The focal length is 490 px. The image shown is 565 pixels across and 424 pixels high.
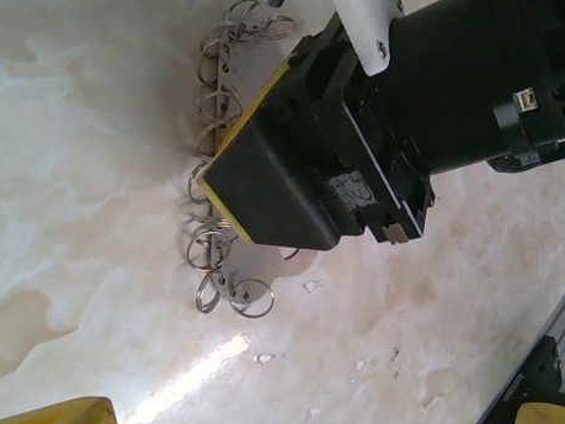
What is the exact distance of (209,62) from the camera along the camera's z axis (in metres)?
0.254

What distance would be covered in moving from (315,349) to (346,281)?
0.049 m

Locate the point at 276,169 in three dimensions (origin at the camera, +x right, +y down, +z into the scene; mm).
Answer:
(-2, -15, 171)

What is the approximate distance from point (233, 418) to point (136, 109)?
0.164 m

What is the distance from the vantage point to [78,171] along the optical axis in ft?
0.693

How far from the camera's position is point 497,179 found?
45.0 centimetres

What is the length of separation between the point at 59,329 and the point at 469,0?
195mm

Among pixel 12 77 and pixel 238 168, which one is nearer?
pixel 238 168

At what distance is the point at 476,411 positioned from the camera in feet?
1.378

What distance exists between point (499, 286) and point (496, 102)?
1.160 ft

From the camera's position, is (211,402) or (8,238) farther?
(211,402)

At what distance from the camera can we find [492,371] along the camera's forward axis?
0.440 meters

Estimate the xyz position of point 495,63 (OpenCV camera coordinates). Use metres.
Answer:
(0.062, -0.043, 0.141)

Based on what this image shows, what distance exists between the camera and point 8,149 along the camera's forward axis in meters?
0.195

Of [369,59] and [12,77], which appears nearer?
[369,59]

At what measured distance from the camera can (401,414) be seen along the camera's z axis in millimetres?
349

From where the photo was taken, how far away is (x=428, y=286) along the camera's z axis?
14.70 inches
